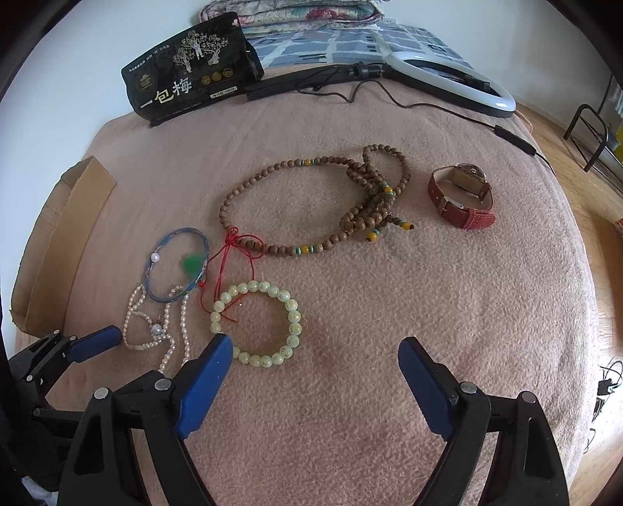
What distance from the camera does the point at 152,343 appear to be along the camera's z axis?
5.98 inches

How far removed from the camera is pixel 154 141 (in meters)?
0.283

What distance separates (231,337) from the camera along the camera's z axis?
150mm

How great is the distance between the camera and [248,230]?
18.2cm

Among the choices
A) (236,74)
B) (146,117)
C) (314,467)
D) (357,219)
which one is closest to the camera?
(314,467)

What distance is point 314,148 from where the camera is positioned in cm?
21.5

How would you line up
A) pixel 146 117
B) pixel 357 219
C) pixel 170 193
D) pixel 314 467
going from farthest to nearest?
pixel 146 117, pixel 170 193, pixel 357 219, pixel 314 467

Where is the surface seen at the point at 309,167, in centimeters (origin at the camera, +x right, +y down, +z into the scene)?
(-0.3, -9.3, 20.3)

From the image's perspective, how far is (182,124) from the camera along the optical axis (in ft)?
0.947

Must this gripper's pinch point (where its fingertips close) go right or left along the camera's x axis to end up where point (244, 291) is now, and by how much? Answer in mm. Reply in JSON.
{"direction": "left", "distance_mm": 48}

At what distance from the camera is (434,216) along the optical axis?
0.554ft

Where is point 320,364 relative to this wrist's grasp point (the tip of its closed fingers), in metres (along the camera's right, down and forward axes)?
(0.003, 0.021, 0.009)

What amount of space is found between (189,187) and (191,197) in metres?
0.017

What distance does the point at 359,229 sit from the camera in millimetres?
160

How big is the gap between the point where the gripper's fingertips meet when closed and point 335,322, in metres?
0.022

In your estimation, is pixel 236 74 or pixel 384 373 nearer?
pixel 384 373

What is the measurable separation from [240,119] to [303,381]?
1.012 ft

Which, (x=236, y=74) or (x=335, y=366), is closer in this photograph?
(x=335, y=366)

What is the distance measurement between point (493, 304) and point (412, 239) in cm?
7.9

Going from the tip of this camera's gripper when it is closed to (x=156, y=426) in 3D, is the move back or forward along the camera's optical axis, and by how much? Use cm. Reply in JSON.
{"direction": "back", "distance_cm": 8.1}

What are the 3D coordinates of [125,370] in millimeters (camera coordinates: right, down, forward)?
(-161, 86, 145)

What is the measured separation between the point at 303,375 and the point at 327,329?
33 mm

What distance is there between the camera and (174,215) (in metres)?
0.203

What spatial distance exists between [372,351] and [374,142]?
0.641ft

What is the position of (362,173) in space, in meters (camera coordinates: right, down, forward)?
(0.040, -0.080, 0.183)

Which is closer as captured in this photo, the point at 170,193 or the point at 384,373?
the point at 384,373
